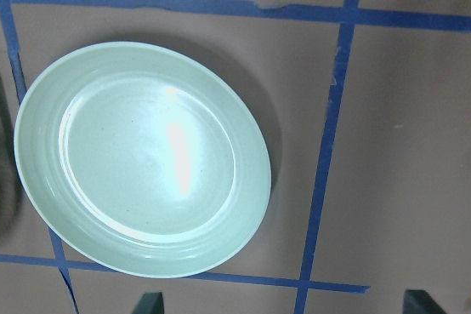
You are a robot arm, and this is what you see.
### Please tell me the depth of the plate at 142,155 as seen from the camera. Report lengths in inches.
Approximately 12.4 in

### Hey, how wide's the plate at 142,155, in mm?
Approximately 191 mm

